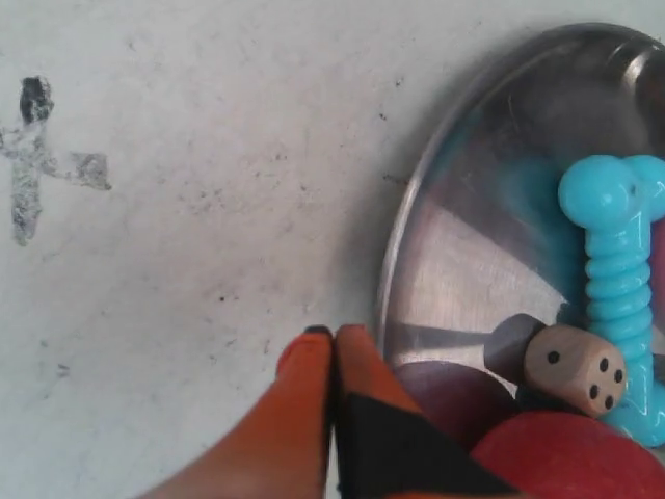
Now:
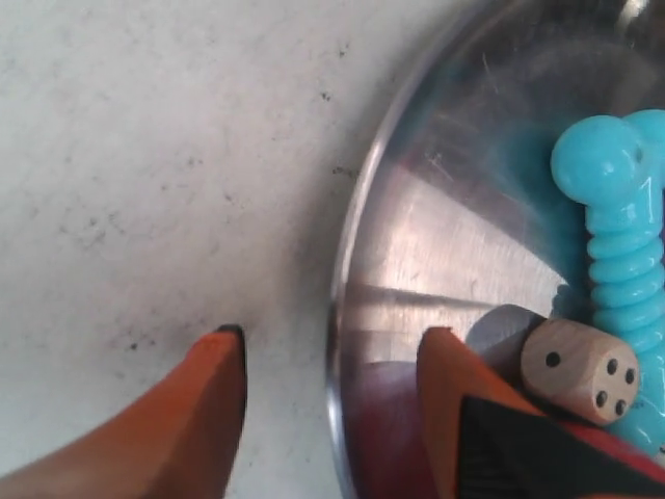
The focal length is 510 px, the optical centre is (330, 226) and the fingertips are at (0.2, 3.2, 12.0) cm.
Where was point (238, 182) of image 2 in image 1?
[311, 177]
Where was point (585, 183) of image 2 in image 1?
[587, 210]
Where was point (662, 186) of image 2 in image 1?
[650, 219]
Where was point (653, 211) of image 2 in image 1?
[642, 239]
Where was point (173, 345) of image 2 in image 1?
[251, 302]
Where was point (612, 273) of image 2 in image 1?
[605, 290]
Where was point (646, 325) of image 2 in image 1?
[633, 336]
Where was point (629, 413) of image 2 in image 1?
[616, 409]
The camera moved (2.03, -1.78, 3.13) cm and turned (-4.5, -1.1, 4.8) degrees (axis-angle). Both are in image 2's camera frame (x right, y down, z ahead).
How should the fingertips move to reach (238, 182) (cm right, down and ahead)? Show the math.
In image 1: (311, 177)
Lens distortion: small
Without the rotation = (311, 177) rotated by (4.5, 1.1, -4.8) degrees = (315, 138)
Shift in x = 315 - 238 = 77 px
Pixels from centre = 315 - 330 = -15 px
Depth = (focal length * move right - pixels from centre * move ahead) / shift = (510 * 2.03 - (-15) * 3.13) / 77 = (1035.3 - (-46.95)) / 77 = 1082.25 / 77 = 14.1 cm
Right of the camera = (x - centre x) * depth / focal length = (238 - 330) * 14.1 / 510 = -2.5 cm
Down from the camera = (y - centre y) * depth / focal length = (182 - 226) * 14.1 / 510 = -1.2 cm
Offset = (right, down, depth) - fingertips = (-2.5, -1.2, 14.1) - (0.2, 3.2, 12.0) = (-2.7, -4.4, 2.1) cm
Would the fingertips close on that exact spot? no
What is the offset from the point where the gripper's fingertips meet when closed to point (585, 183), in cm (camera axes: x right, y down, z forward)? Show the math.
In image 1: (587, 210)
Lens distortion: small
Without the rotation = (587, 210) rotated by (4.5, 1.1, -4.8) degrees = (597, 147)
Shift in y = 147 - 183 = -36 px
Pixels from centre = 147 - 226 = -79 px
Depth = (focal length * move down - pixels from centre * move ahead) / shift = (510 * (-1.78) - (-79) * 3.13) / (-36) = (-907.8 - (-247.27)) / (-36) = -660.53 / (-36) = 18.3 cm
Right of the camera = (x - centre x) * depth / focal length = (585 - 330) * 18.3 / 510 = 9.2 cm
Down from the camera = (y - centre y) * depth / focal length = (183 - 226) * 18.3 / 510 = -1.5 cm
Offset = (right, down, depth) - fingertips = (9.2, -1.5, 18.3) - (0.2, 3.2, 12.0) = (9.0, -4.7, 6.3) cm
Would the fingertips close on that exact spot? no
